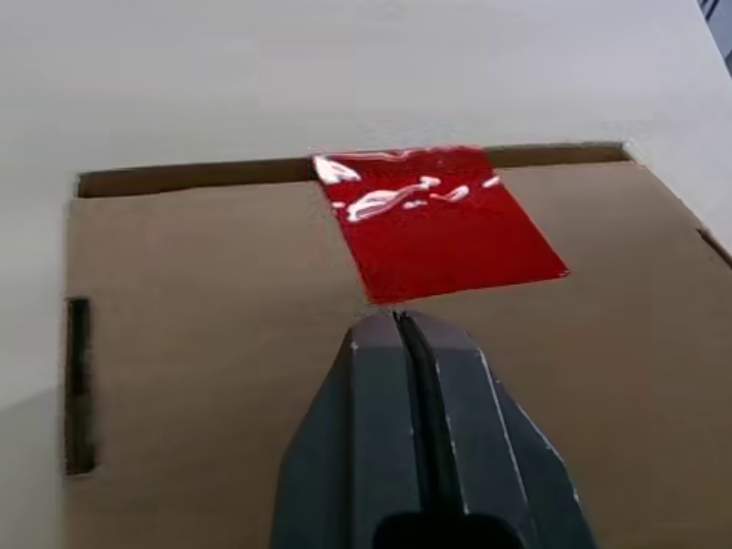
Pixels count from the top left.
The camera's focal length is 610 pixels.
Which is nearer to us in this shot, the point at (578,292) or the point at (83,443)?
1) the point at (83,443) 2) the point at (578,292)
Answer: 1
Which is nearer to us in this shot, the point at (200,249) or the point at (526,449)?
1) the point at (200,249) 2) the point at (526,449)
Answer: 2
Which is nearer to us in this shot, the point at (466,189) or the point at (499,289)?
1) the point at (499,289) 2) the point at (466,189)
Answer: 1
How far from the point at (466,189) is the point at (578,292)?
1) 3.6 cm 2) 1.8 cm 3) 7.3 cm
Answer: 1
